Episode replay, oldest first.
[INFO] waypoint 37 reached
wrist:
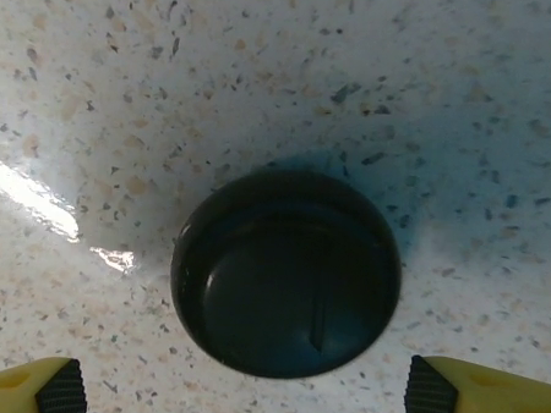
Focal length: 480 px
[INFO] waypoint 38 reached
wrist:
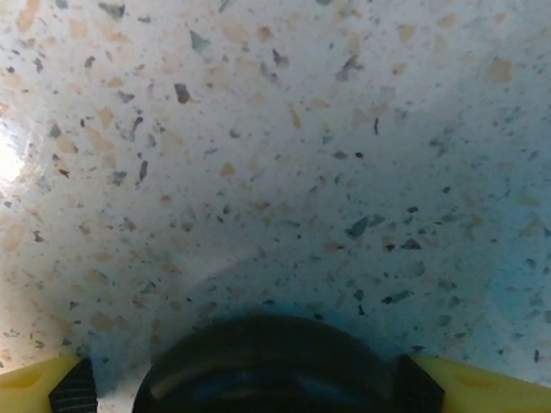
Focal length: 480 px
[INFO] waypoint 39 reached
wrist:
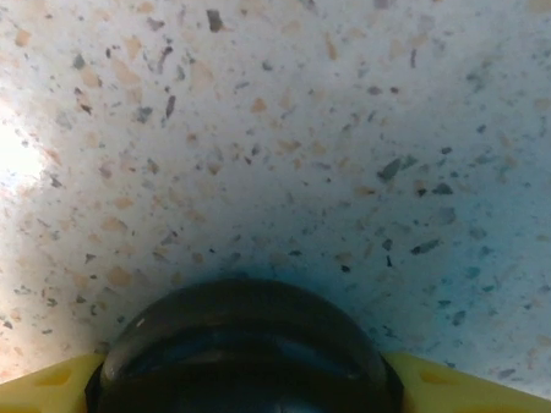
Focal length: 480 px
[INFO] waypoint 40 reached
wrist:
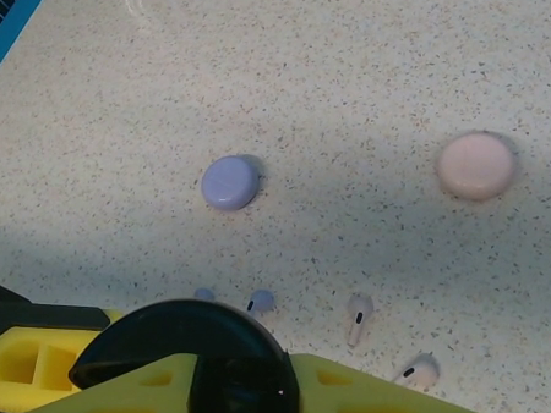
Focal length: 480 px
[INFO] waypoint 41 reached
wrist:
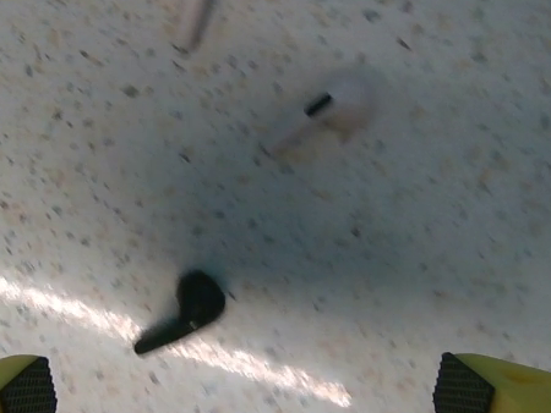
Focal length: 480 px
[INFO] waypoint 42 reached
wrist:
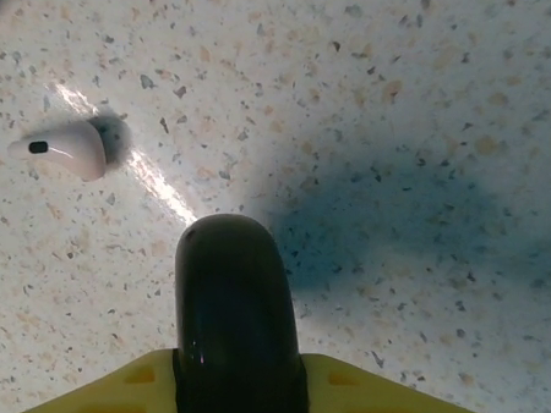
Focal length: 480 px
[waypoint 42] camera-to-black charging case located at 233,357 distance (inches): 2.9
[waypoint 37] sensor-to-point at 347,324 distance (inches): 4.0
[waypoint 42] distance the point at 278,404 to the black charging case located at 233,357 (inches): 0.4
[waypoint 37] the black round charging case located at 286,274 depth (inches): 3.7
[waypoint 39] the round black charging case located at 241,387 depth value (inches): 2.7
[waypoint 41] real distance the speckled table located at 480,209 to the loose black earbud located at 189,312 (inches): 3.4
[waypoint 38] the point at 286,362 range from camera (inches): 2.9
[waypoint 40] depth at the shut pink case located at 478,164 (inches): 13.3
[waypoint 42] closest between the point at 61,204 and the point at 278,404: point at 278,404
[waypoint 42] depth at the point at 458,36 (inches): 4.1
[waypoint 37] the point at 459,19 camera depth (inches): 3.7
